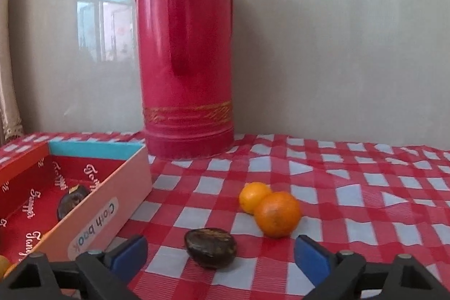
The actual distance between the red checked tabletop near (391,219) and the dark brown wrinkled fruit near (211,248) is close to 19.4 cm.
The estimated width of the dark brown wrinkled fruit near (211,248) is 3.7 cm.
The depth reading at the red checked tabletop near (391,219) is 24.0 cm.
